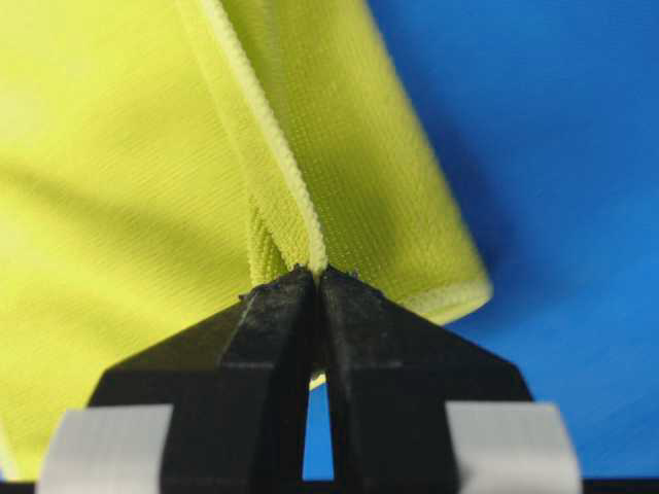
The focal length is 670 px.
1. How much is the distance from point [615, 237] to point [524, 203]? In meters, please.
0.027
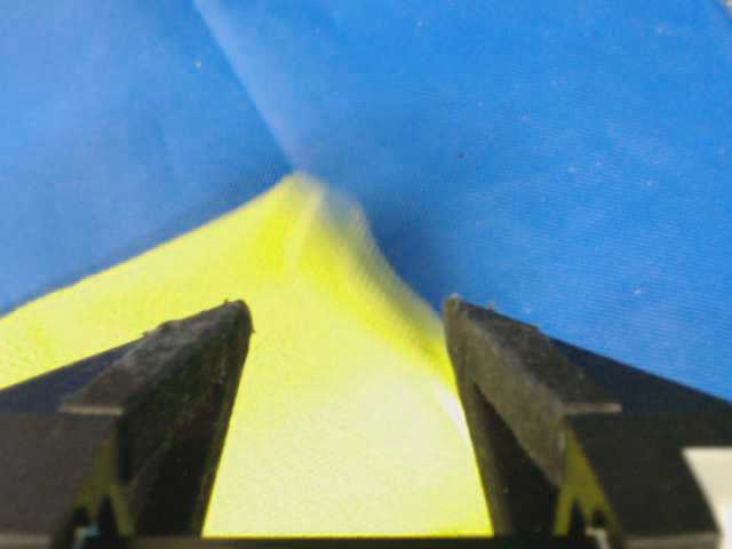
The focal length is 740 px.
2. How much is the distance from point [697, 452] to point [360, 461]? In meters, please.
0.168
